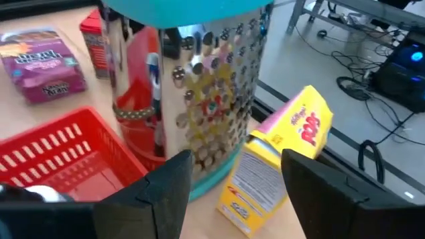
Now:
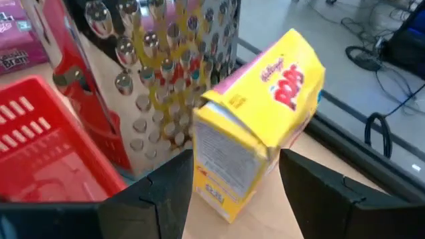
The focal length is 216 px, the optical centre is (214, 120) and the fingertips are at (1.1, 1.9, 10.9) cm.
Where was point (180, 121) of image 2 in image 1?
[211, 148]
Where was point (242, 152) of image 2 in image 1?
[276, 175]
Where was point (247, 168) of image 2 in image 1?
[278, 188]
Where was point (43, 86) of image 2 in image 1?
[95, 114]
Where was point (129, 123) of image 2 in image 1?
[176, 149]
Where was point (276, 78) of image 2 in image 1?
[301, 123]
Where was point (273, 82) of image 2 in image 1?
[299, 126]
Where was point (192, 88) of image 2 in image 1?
[225, 123]
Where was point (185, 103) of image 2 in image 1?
[217, 133]
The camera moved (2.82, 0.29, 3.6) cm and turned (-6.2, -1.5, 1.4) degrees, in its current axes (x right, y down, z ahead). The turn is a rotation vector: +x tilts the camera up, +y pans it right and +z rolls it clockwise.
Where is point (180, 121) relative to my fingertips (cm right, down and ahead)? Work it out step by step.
In image 1: (211, 148)
Lens distortion: small
Without the rotation = (211, 148) rotated by (6.2, 1.5, -1.4) degrees = (217, 124)
Disparity in x = 217 - 180 = 37 px
Pixels from centre = 217 - 214 = 3 px
Depth = (focal length * move right - pixels from centre * move ahead) / disparity = (216 * 2.82 - 3 * 3.6) / 37 = (609.12 - 10.8) / 37 = 598.32 / 37 = 16.2 cm
Right of the camera = (x - centre x) * depth / focal length = (180 - 214) * 16.2 / 216 = -2.5 cm
Down from the camera = (y - centre y) * depth / focal length = (121 - 120) * 16.2 / 216 = 0.1 cm
Offset = (right, down, depth) - fingertips = (-2.5, 0.1, 16.2) - (1.1, 1.9, 10.9) = (-3.6, -1.8, 5.3) cm
Between the fingers? no
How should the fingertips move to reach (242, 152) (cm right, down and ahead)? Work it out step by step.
In image 1: (276, 175)
Lens distortion: small
Without the rotation = (276, 175) rotated by (6.2, 1.5, -1.4) degrees = (282, 149)
Disparity in x = 282 - 242 = 40 px
Pixels from centre = 282 - 214 = 68 px
Depth = (focal length * move right - pixels from centre * move ahead) / disparity = (216 * 2.82 - 68 * 3.6) / 40 = (609.12 - 244.8) / 40 = 364.32 / 40 = 9.1 cm
Right of the camera = (x - centre x) * depth / focal length = (242 - 214) * 9.1 / 216 = 1.2 cm
Down from the camera = (y - centre y) * depth / focal length = (152 - 120) * 9.1 / 216 = 1.3 cm
Offset = (right, down, depth) - fingertips = (1.2, 1.3, 9.1) - (1.1, 1.9, 10.9) = (0.1, -0.6, -1.8) cm
Between the fingers? maybe
